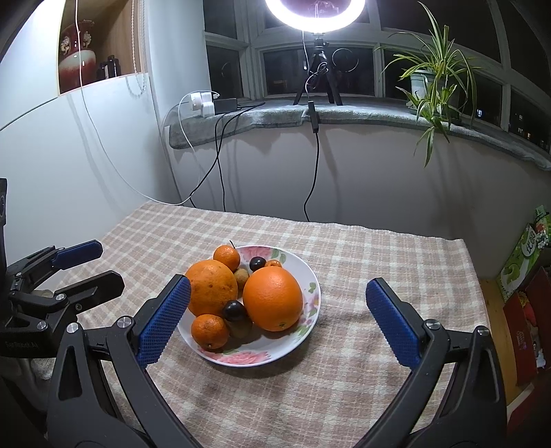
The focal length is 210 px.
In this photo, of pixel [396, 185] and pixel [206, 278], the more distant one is pixel [396, 185].
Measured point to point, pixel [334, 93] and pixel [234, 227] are 39.4 centimeters apart.
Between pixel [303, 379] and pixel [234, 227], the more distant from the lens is pixel [234, 227].
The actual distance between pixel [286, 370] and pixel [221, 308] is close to 9.9 centimeters.
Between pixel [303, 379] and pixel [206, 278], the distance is 15.1 centimeters.
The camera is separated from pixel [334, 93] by 44.2 centimeters.
